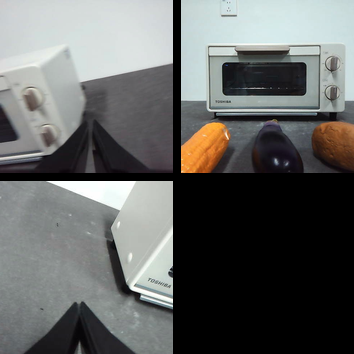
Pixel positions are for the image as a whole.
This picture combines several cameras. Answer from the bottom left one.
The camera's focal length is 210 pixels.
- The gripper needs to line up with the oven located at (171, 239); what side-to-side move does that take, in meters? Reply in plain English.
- Measured left/right from the fingertips, the oven located at (171, 239) sits 0.12 m right.
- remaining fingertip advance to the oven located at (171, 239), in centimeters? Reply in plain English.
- To be level with the oven located at (171, 239), the gripper must still advance 16 cm.
